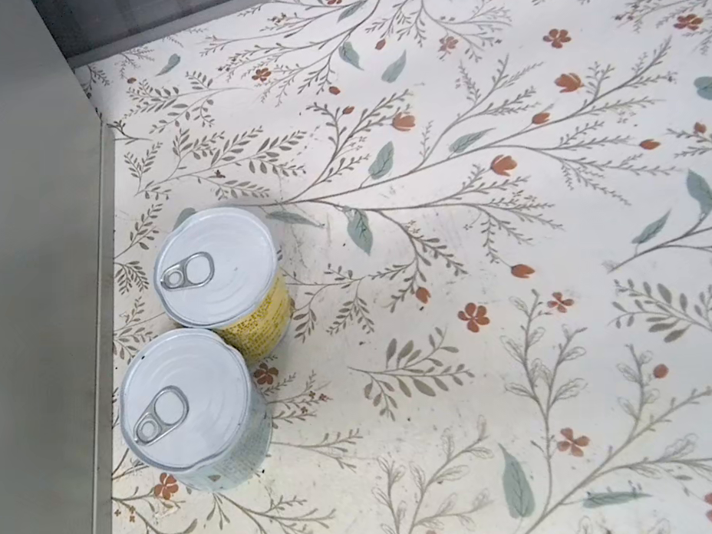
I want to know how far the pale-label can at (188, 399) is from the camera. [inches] 10.0 in.
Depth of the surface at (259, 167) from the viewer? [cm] 40.2 cm.
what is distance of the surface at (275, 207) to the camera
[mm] 384 mm.
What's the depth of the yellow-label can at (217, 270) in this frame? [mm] 292 mm.
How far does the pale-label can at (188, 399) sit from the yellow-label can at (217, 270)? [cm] 7.4 cm.
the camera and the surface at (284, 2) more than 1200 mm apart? Nope.
